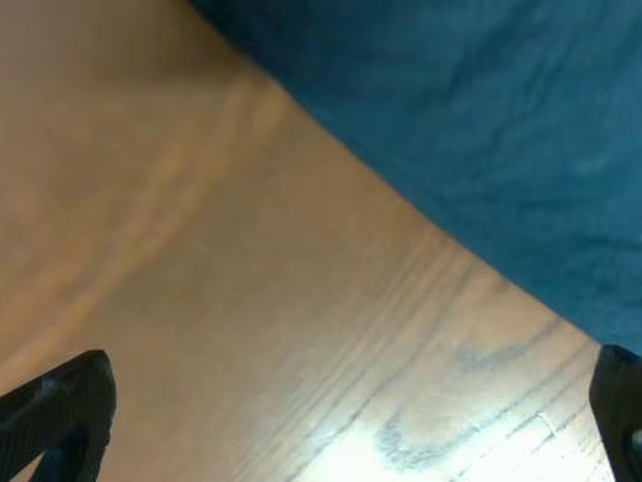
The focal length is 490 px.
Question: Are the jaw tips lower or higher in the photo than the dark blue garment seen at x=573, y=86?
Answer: lower

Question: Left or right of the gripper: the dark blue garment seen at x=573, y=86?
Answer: right

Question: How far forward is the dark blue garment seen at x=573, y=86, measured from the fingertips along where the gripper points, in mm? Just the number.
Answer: 218

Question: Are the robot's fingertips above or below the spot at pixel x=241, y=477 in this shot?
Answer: above

